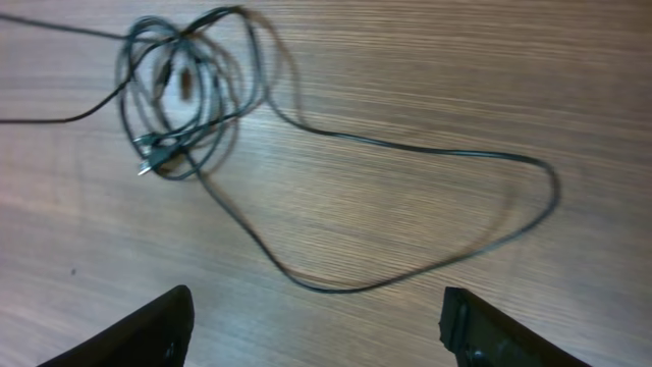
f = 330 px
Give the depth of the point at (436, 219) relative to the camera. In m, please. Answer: about 0.26 m
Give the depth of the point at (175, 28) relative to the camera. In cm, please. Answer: about 31 cm
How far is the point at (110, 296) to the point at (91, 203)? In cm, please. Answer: about 11 cm
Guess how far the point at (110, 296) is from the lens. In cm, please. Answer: about 38 cm
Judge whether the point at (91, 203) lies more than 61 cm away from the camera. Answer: no
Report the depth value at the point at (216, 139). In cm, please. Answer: about 31 cm
